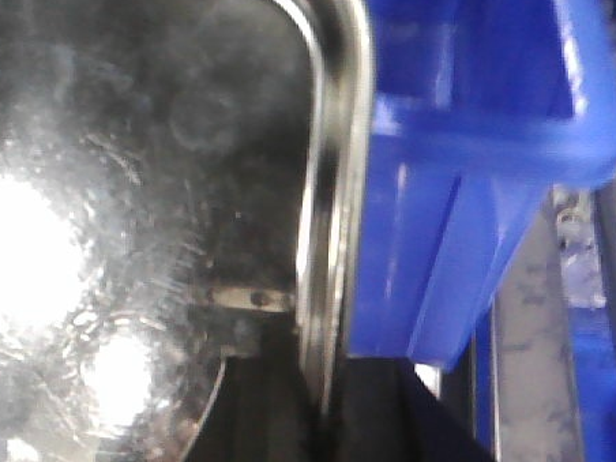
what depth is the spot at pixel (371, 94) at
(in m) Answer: ~0.135m
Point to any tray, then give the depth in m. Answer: (75, 190), 0.153m
